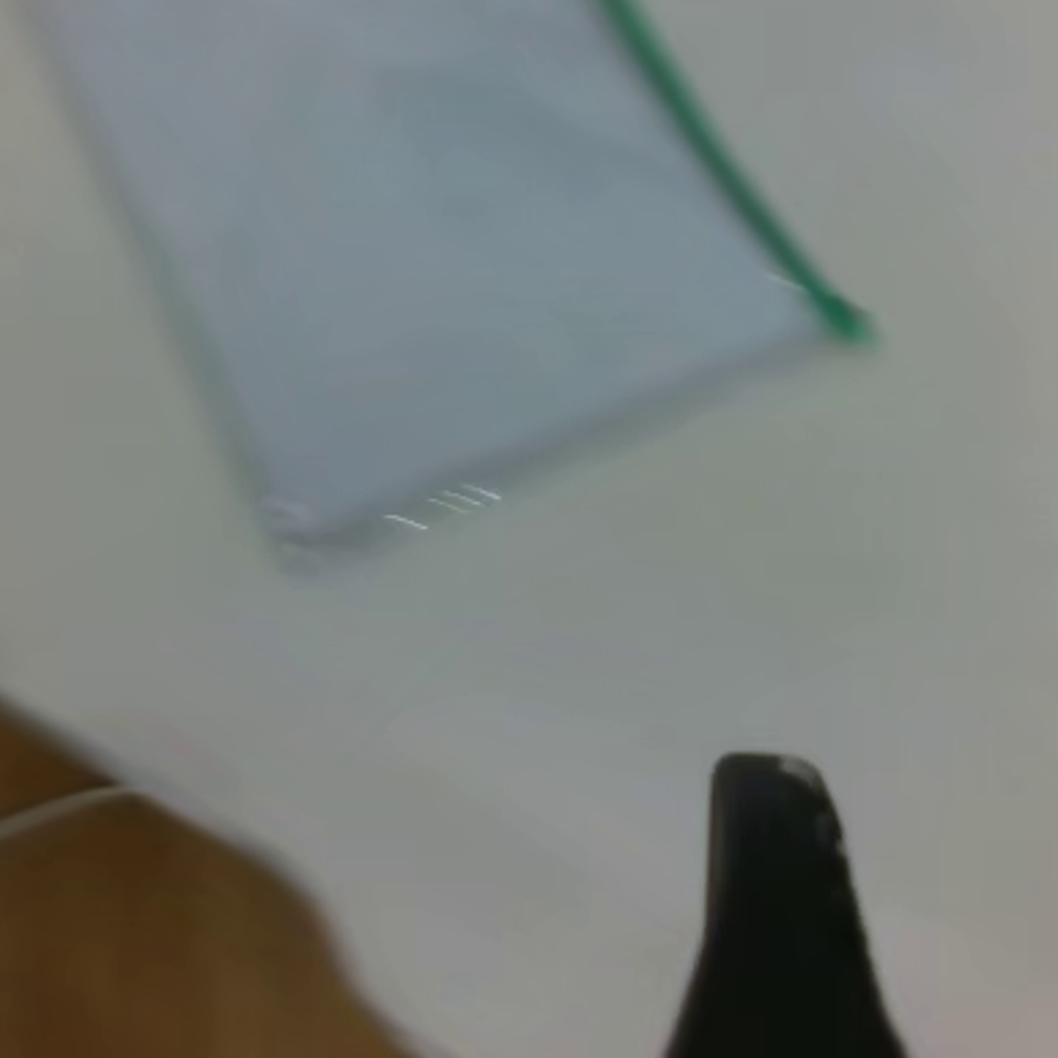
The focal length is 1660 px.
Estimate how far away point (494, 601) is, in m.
0.572
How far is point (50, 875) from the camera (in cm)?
132.7
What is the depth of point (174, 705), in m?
0.547
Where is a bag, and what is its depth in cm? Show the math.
Pixel: (423, 185)
Opposite edges: (160, 292), (668, 66)
Size in pixels = sqrt((668 - 160)^2 + (292 - 66)^2) = 556 px
Actual size ≈ 23.8 cm
Depth = focal length * actual size / size in pixels = 1660 * 23.8 / 556 = 71.1 cm
